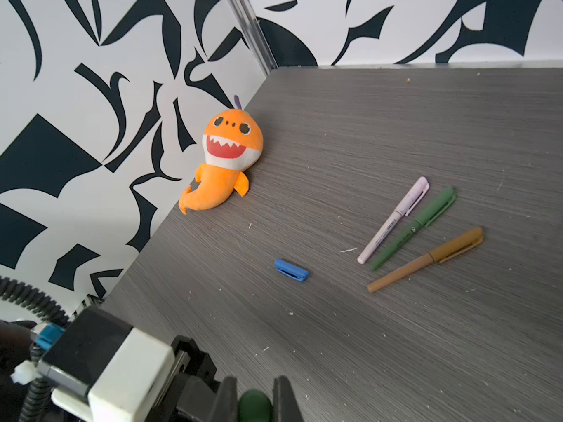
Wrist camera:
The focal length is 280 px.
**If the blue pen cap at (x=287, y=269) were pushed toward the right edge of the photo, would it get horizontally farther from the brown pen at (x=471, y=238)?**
No.

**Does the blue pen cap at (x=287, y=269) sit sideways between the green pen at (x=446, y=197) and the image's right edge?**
No.

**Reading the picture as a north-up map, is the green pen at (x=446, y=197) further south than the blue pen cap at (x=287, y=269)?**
No.

